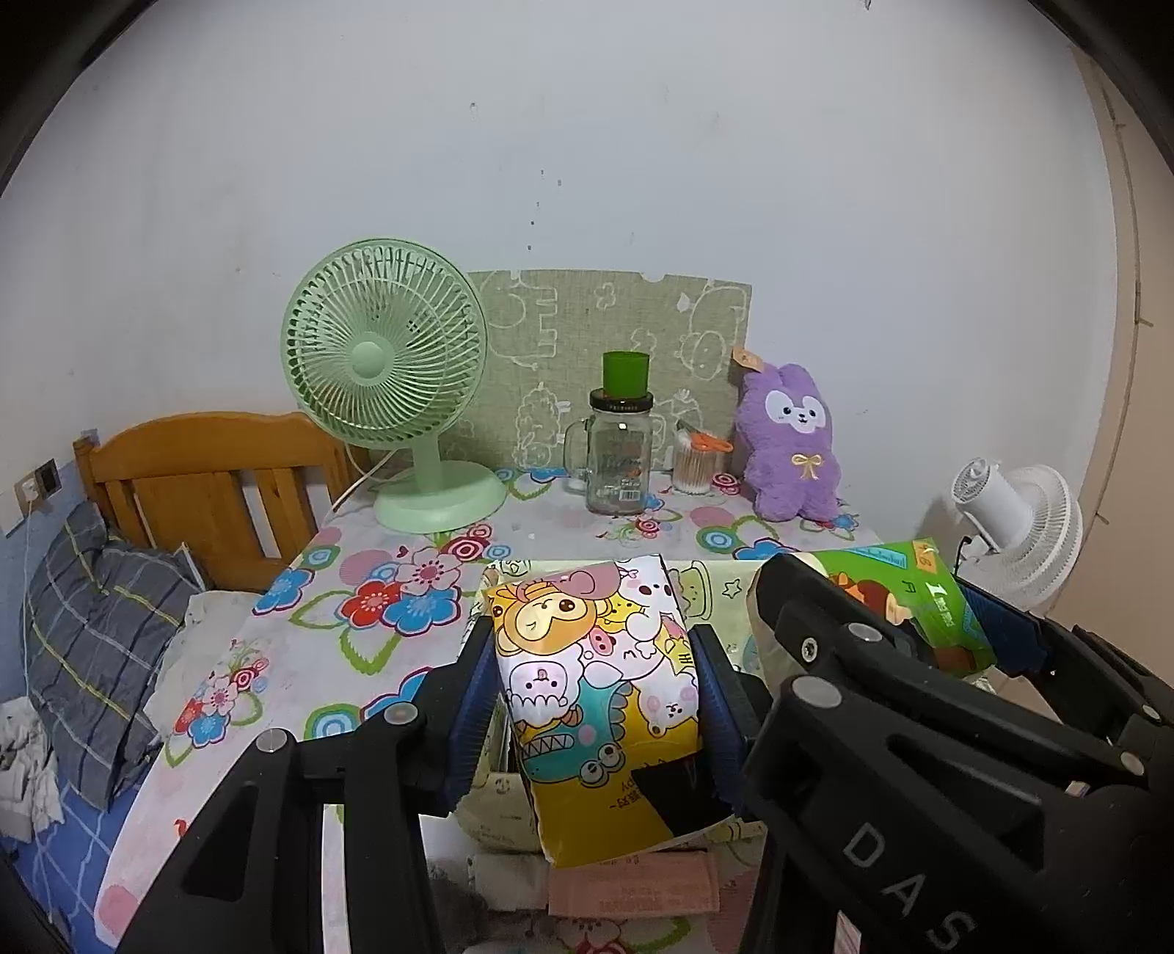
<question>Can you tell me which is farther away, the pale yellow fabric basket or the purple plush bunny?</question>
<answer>The farther one is the purple plush bunny.</answer>
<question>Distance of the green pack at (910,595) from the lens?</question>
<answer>Maybe 106 millimetres.</answer>
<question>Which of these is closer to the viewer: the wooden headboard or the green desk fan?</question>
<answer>It's the green desk fan.</answer>
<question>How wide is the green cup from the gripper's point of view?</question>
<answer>Maybe 50 millimetres.</answer>
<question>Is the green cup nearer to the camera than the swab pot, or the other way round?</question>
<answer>The green cup is closer.</answer>
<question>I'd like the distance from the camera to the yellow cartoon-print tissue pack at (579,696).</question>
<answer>About 92 millimetres.</answer>
